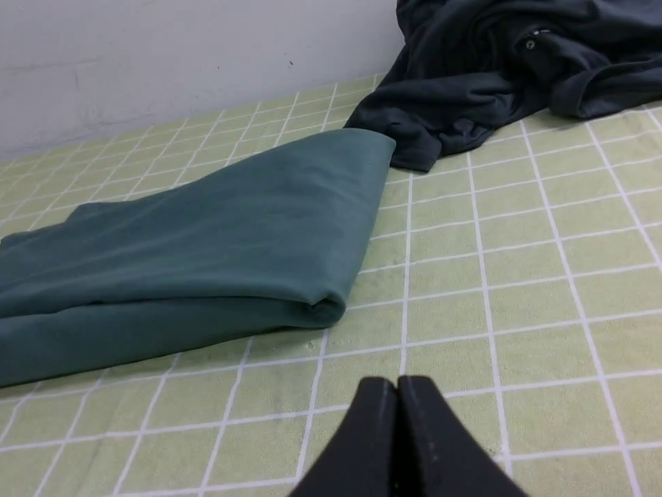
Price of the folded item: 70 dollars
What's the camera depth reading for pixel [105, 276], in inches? About 16.1 inches
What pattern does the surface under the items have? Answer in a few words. A grid of pale lines
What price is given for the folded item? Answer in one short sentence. The price given is 70 dollars.
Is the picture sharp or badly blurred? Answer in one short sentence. The picture is fairly sharp, with no bad blur.
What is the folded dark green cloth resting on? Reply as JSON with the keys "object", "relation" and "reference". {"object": "folded dark green cloth", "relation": "on", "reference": "checked surface"}
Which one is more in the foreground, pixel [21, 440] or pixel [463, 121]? Pixel [21, 440]
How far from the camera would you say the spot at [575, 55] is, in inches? About 20.1 inches
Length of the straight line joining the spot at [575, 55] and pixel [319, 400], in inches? About 14.3 inches
